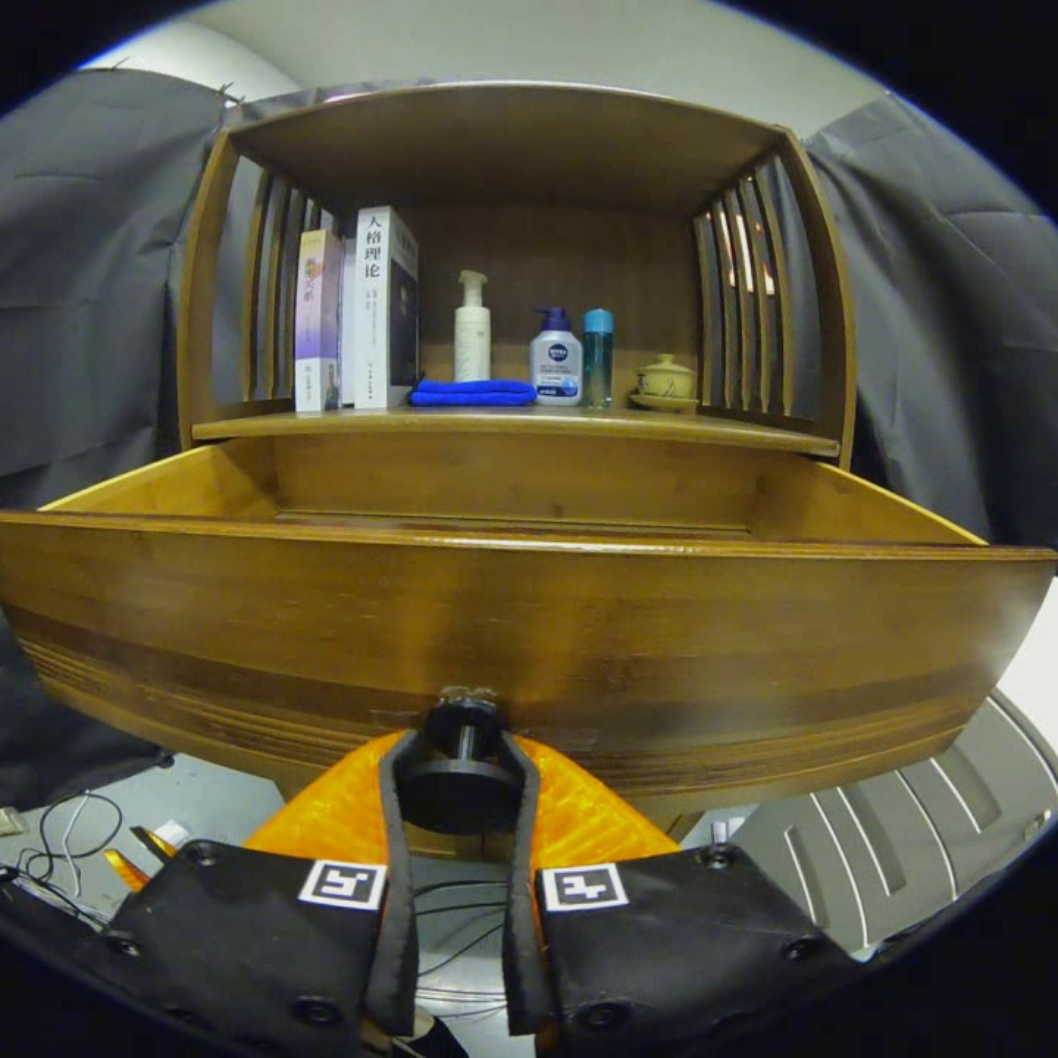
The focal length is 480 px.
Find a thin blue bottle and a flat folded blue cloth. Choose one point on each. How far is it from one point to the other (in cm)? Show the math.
Thin blue bottle: pixel (598, 353), depth ≈ 50.6 cm
Flat folded blue cloth: pixel (473, 393), depth ≈ 47.8 cm
Difference in the image plane ≈ 16.3 cm
Depth difference = 50.6 - 47.8 = 2.8 cm
Distance = sqrt(difference in the image plane^2 + depth difference^2) = sqrt(16.3^2 + 2.8^2) = 16.5 cm
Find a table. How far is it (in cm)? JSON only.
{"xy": [520, 426], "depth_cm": 31.6}
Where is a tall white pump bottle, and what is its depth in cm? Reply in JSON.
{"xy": [473, 326], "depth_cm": 50.0}
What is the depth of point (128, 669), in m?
0.171
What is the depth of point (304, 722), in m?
0.166
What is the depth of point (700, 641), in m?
0.139
